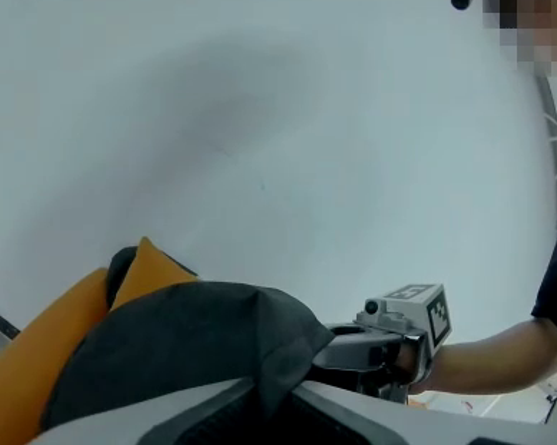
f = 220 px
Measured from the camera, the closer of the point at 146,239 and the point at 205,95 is the point at 146,239.
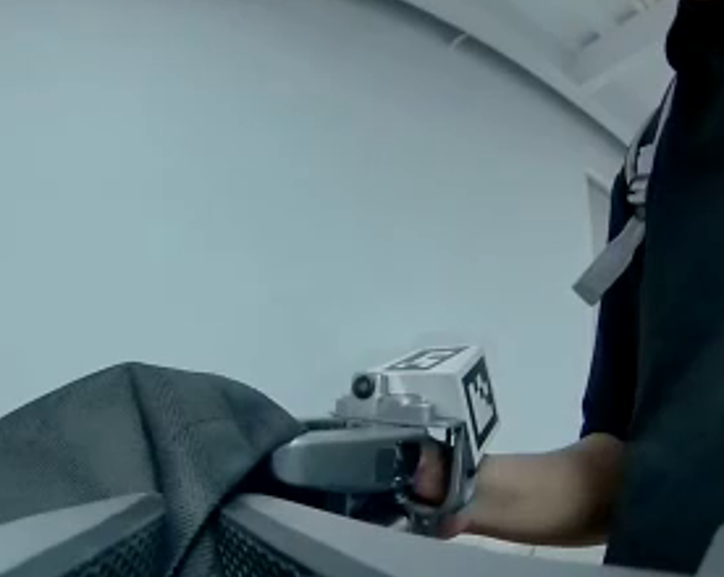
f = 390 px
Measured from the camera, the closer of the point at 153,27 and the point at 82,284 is the point at 82,284.
